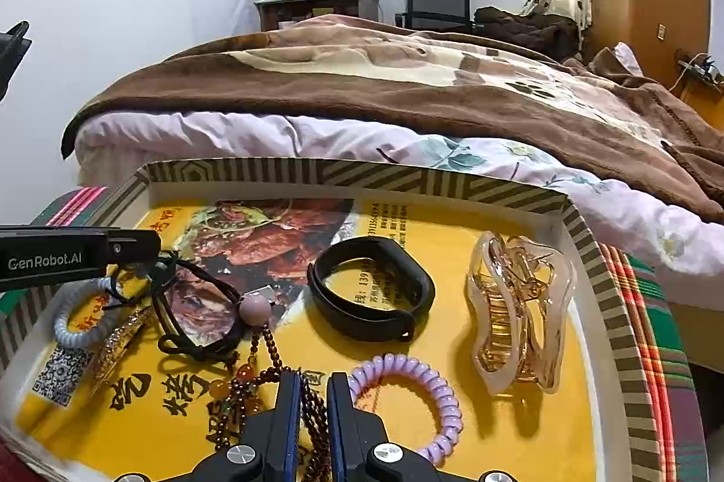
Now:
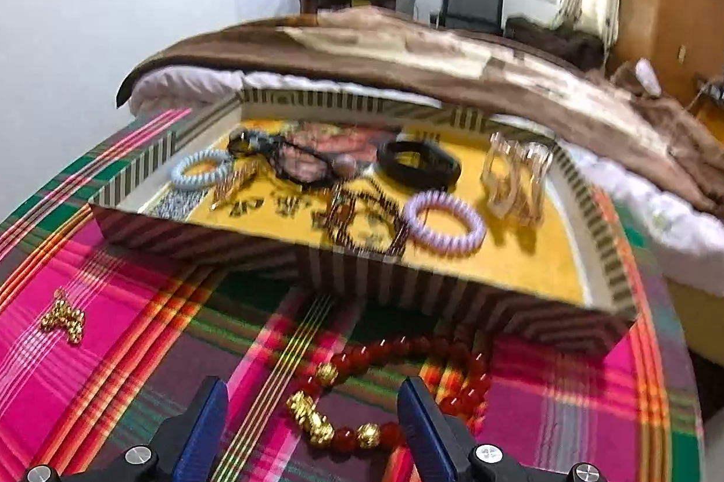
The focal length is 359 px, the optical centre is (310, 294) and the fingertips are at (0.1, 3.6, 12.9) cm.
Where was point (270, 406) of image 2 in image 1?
out of view
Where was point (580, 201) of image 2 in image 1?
[601, 301]
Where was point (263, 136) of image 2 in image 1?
[155, 257]
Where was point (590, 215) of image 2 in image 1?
[616, 329]
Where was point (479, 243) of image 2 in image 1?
[452, 447]
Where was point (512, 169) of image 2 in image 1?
[513, 301]
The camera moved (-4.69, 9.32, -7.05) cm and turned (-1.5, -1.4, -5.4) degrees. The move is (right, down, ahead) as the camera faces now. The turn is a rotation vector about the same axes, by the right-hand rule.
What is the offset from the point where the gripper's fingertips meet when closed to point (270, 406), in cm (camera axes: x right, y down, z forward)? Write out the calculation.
Same point in image 1: out of view, so can't triangulate
Estimated depth ≈ 14.3 cm
Right of the camera ≈ -1.7 cm
Down from the camera ≈ 4.7 cm
From the fingertips = (right, down, depth) − fingertips = (-1.7, 4.7, 14.3) − (0.1, 3.6, 12.9) = (-1.8, 1.1, 1.4) cm
If I closed now, would that point be between the fingertips? maybe
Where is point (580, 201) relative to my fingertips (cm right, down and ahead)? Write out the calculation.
Same point in image 1: (601, 301)
Lens distortion: too large to triangulate
Estimated depth ≈ 20.5 cm
Right of the camera ≈ 20.2 cm
Down from the camera ≈ -6.9 cm
From the fingertips = (right, down, depth) − fingertips = (20.2, -6.9, 20.5) − (0.1, 3.6, 12.9) = (20.1, -10.5, 7.6) cm
If I closed now, would that point be between the fingertips? no
